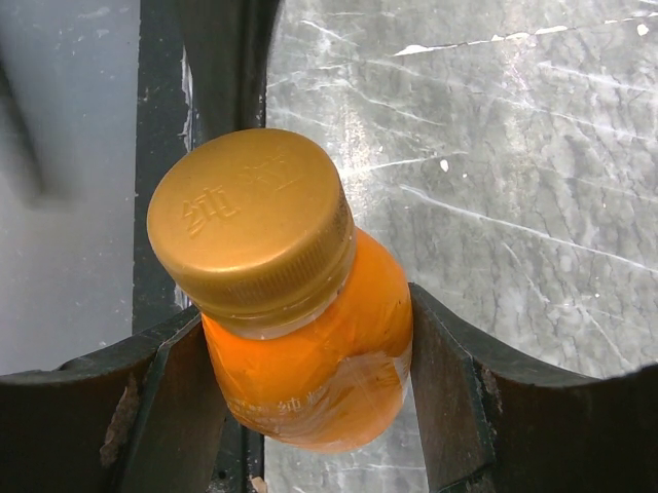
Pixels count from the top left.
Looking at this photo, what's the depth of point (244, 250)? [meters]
About 0.069 meters
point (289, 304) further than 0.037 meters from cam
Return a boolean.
True
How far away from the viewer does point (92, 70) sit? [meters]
About 0.363 meters
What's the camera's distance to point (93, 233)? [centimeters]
About 34.9 centimeters
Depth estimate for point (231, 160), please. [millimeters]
About 82 millimeters
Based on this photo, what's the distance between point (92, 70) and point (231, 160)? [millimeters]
About 373 millimeters
